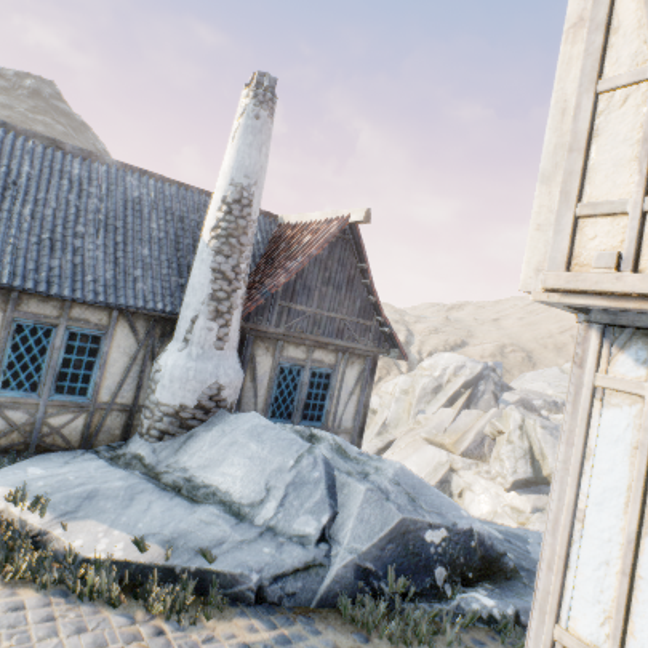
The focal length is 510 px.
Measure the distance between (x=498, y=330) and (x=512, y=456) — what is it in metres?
38.4

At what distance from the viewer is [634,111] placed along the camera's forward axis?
132 inches

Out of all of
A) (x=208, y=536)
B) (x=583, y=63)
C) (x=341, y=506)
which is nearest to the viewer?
(x=583, y=63)

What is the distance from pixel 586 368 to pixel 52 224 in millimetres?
9063

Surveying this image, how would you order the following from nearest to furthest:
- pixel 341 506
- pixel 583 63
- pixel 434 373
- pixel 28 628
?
pixel 583 63 < pixel 28 628 < pixel 341 506 < pixel 434 373

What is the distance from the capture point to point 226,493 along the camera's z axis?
311 inches

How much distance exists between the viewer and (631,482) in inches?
144

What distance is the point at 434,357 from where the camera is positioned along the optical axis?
1750 inches

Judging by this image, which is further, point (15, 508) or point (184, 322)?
point (184, 322)

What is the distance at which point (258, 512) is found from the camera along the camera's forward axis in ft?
24.8

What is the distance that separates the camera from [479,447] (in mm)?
34960

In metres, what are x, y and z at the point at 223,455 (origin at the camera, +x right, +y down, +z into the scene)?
(-1.67, 2.10, 8.53)

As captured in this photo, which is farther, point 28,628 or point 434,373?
point 434,373

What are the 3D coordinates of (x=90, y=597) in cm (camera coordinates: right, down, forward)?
(-255, 293, 575)

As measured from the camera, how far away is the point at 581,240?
11.6 feet

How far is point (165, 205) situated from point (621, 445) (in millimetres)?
10224

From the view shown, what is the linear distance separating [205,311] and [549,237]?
6.89 m

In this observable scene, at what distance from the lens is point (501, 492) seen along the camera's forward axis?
3187 cm

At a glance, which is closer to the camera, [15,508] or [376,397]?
[15,508]

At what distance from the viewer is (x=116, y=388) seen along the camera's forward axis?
9850 millimetres

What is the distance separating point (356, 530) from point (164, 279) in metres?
6.02

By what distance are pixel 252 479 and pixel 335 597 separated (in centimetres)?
202

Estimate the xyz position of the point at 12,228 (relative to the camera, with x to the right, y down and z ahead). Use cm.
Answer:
(-552, -171, 868)
